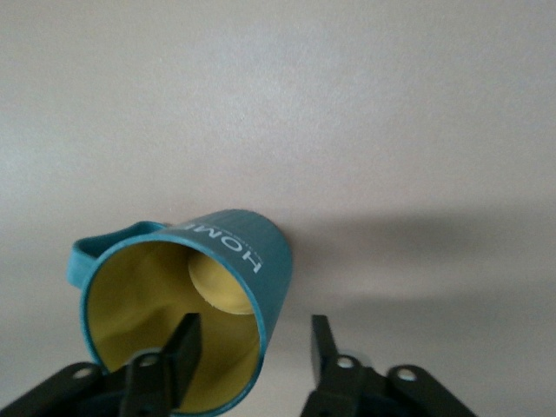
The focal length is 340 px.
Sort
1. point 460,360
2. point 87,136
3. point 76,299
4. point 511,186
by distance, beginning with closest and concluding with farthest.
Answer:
point 511,186 → point 460,360 → point 87,136 → point 76,299

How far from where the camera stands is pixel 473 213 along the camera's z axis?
7.79 inches

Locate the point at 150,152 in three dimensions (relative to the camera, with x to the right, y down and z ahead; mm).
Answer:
(-90, -40, 232)

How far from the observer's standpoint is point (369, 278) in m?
0.216

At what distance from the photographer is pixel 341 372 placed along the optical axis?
109mm

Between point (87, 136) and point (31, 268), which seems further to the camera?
point (31, 268)

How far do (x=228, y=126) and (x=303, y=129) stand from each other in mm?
50

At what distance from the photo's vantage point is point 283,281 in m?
0.190

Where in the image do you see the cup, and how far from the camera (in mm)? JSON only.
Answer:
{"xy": [253, 248], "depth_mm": 168}

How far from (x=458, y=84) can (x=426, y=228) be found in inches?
3.35

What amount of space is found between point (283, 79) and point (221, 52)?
4.4cm

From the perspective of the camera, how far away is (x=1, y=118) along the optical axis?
250mm

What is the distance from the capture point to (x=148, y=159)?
0.764 feet

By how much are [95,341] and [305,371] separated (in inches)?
5.43

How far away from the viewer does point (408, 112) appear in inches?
7.77

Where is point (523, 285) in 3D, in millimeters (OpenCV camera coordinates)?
(145, 45, 198)

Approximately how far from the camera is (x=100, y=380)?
0.107 m

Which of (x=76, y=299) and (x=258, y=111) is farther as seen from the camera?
(x=76, y=299)
